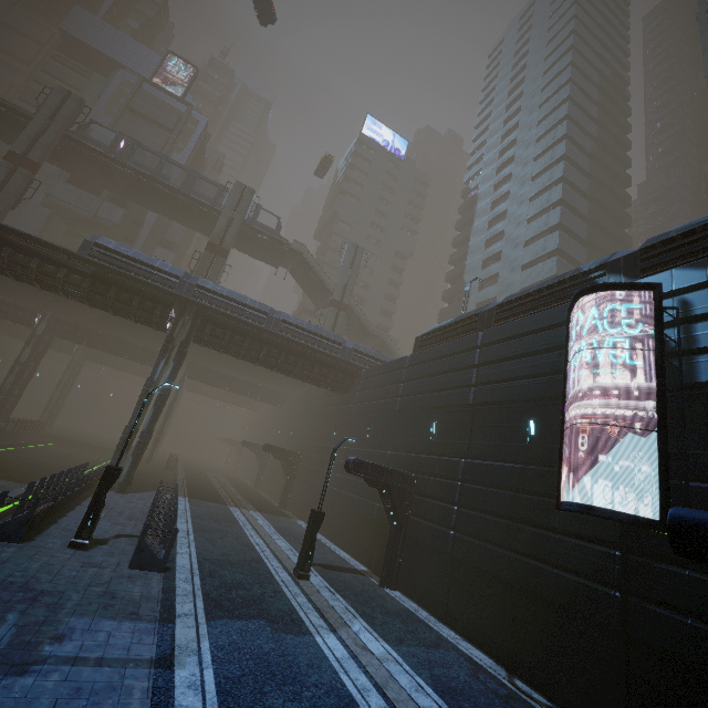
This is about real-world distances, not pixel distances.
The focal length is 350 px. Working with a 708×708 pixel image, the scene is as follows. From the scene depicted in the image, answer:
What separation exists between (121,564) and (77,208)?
45.1m

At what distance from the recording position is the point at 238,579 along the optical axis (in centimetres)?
1202

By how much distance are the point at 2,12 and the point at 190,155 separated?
1475 inches

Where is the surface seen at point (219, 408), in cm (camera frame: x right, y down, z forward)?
(-2826, 1151, 7444)

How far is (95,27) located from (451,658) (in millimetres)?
79514

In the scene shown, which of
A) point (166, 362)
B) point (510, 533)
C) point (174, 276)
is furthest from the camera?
point (166, 362)

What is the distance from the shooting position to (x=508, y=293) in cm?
3722

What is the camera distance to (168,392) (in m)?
24.6

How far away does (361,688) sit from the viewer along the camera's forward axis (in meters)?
7.61

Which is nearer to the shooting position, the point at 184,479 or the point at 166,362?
the point at 166,362

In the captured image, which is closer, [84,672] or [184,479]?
[84,672]

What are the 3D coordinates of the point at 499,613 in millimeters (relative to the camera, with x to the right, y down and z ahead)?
(4649, 8290, 11312)

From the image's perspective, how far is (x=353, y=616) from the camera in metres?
11.4

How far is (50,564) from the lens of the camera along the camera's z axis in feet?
31.2

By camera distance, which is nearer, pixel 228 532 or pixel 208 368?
pixel 228 532

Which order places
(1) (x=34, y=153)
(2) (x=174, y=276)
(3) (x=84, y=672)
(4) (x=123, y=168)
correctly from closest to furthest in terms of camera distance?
(3) (x=84, y=672), (2) (x=174, y=276), (1) (x=34, y=153), (4) (x=123, y=168)

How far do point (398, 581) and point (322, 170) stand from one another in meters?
51.5

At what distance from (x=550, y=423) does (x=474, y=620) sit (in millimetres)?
7162

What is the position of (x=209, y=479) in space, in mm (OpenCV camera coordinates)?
(-15879, 13811, 38938)

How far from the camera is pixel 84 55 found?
166 ft

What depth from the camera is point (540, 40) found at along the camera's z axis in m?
49.9

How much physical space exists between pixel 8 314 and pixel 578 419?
47892mm

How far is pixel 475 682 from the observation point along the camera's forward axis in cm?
922
